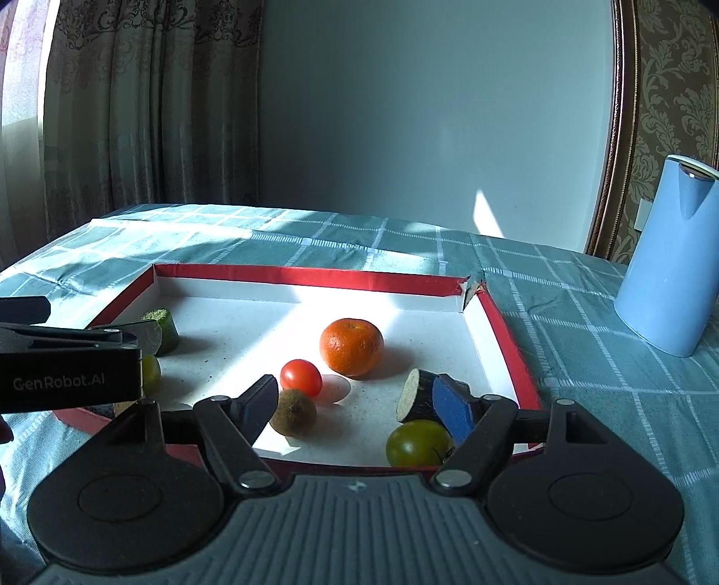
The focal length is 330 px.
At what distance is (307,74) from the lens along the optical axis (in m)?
1.024

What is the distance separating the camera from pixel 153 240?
0.448 metres

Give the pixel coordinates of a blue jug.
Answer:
(665, 257)

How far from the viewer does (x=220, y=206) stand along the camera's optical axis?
0.617 m

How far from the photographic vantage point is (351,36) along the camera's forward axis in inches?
35.49

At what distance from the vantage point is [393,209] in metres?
1.115

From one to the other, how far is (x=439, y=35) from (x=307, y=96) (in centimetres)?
52.2

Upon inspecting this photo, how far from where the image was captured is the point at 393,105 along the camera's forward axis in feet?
3.149

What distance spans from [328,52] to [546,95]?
748 millimetres

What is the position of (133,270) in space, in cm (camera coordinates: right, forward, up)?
(-28.4, 36.1, 3.8)

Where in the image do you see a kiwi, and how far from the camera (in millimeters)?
(295, 412), 177 millimeters

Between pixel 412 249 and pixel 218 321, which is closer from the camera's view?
pixel 218 321

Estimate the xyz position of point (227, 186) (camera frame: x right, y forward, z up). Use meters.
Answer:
(-0.499, 1.198, 0.443)

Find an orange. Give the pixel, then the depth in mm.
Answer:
[352, 347], 224 mm

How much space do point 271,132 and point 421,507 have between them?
137.1 cm

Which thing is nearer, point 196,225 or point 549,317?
point 549,317

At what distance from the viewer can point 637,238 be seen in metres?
0.683

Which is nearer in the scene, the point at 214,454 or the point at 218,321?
the point at 214,454

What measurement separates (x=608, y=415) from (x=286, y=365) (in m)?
0.252

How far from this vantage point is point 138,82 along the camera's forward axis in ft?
2.143
